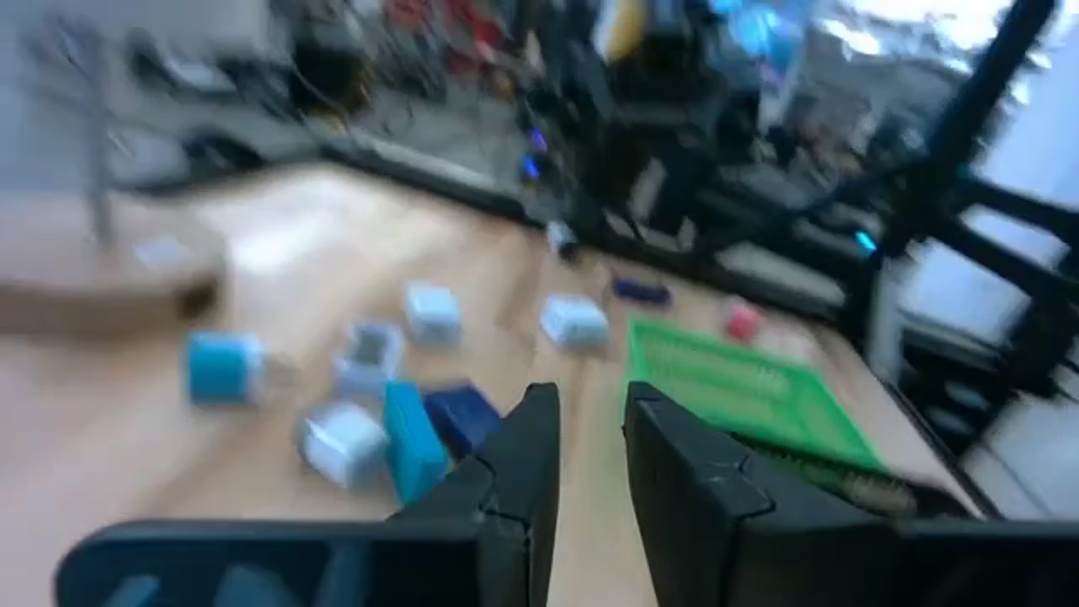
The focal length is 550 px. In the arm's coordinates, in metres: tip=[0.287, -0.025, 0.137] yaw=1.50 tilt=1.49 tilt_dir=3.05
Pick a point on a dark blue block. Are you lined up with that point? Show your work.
Dark blue block: at (462, 413)
Going straight down, the gripper lands: below the picture
Error right in the picture ≈ -0.022 m
Error up in the picture ≈ 0.170 m
Picture right, in the arm's axes = (cos(yaw), sin(yaw)) = (cos(1.50), sin(1.50)) = (0.071, 0.997)
Picture up, in the arm's axes = (-sin(yaw), cos(yaw)) = (-0.997, 0.071)
Move = error right * picture right + error up * picture up = -0.022 * (0.071, 0.997) + 0.170 * (-0.997, 0.071) = (-0.171, -0.010) m
Goal = tip + move = (0.287, -0.025) + (-0.171, -0.010) = (0.116, -0.035) m
Distance to move = sqrt((-0.171)^2 + (-0.010)^2) = 0.171 m
Lined up (within 0.02 m)? 0.171 >= 0.02, so no
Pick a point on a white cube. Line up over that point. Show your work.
White cube: at (575, 326)
Going straight down, the gripper lands: below the picture
Error right in the picture ≈ 0.051 m
Error up in the picture ≈ 0.313 m
Picture right, in the arm's axes = (cos(yaw), sin(yaw)) = (cos(1.50), sin(1.50)) = (0.071, 0.997)
Picture up, in the arm's axes = (-sin(yaw), cos(yaw)) = (-0.997, 0.071)
Move = error right * picture right + error up * picture up = 0.051 * (0.071, 0.997) + 0.313 * (-0.997, 0.071) = (-0.308, 0.073) m
Goal = tip + move = (0.287, -0.025) + (-0.308, 0.073) = (-0.021, 0.048) m
Distance to move = sqrt((-0.308)^2 + 0.073^2) = 0.317 m
Lined up already (within 0.02 m)? 0.317 >= 0.02, so no
